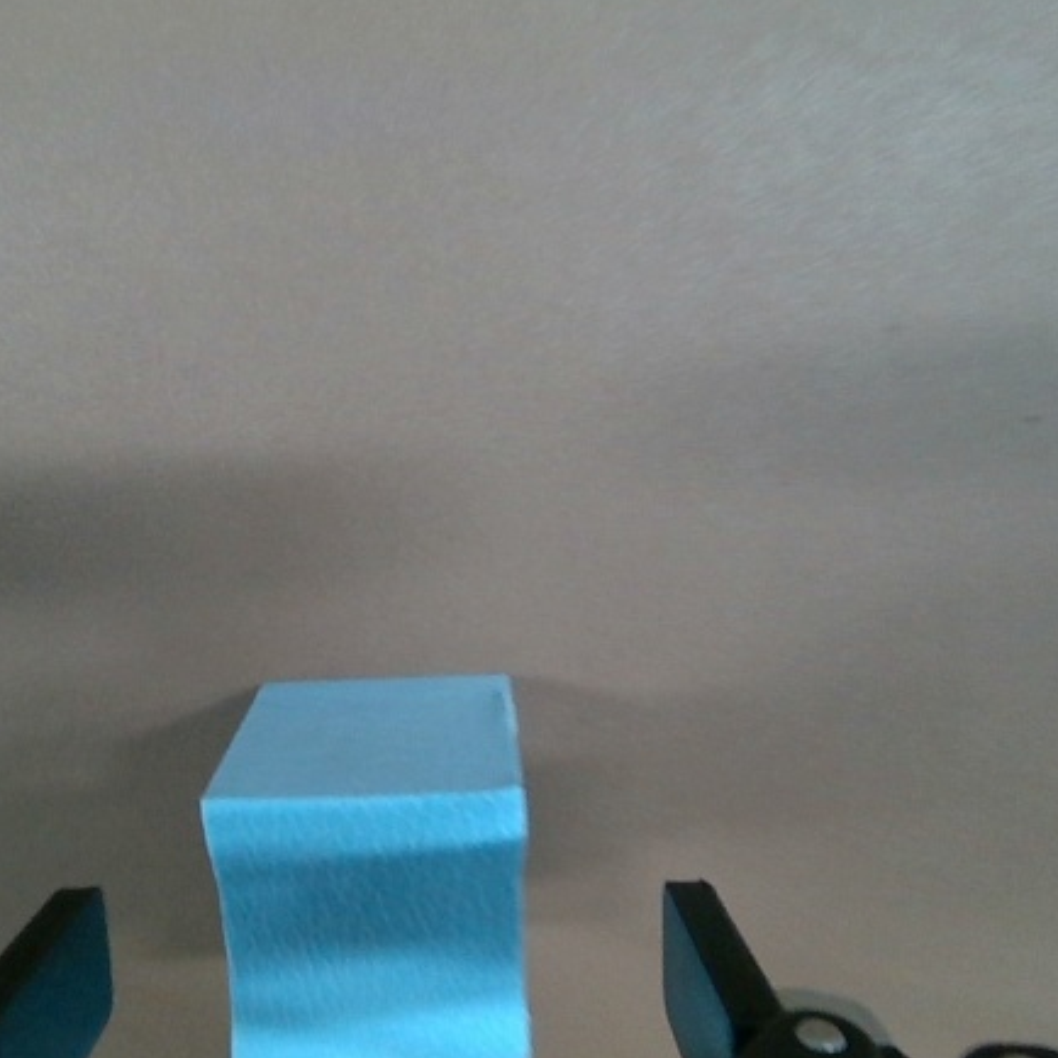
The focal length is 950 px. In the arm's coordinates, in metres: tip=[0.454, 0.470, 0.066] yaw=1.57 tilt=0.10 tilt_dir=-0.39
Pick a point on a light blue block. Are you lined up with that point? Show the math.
Light blue block: pixel (374, 873)
Going straight down, the gripper lands at: (387, 903)
Error right in the image ≈ -0.002 m
Error up in the image ≈ 0.010 m
Image right, in the arm's axes = (cos(yaw), sin(yaw)) = (cos(1.57), sin(1.57)) = (0.001, 1.000)
Image up, in the arm's axes = (-sin(yaw), cos(yaw)) = (-1.000, 0.001)
Move = error right × image right + error up × image up = -0.002 × (0.001, 1.000) + 0.010 × (-1.000, 0.001) = (-0.010, -0.002) m
Goal = tip + move = (0.454, 0.470) + (-0.010, -0.002) = (0.444, 0.468) m
Distance to move = √((-0.010)² + (-0.002)²) = 0.010 m
Lined up (within 0.02 m)? 0.010 < 0.02, so yes
